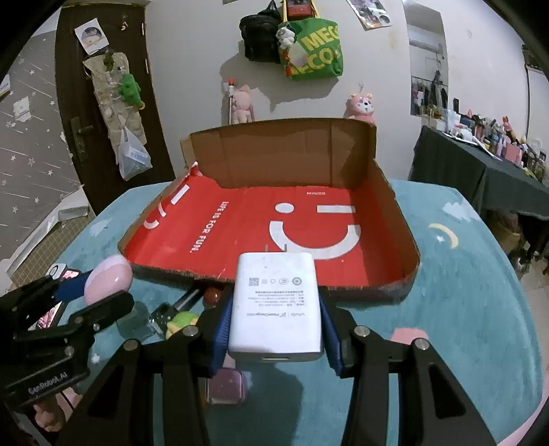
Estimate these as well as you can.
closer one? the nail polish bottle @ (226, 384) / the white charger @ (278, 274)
white charger

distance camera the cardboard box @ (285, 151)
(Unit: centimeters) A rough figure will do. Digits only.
38

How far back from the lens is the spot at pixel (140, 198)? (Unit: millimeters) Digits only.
502

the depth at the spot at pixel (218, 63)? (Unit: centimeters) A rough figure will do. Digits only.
96

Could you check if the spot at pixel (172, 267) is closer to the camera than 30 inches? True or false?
true

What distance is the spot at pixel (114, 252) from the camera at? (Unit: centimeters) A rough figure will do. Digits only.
32

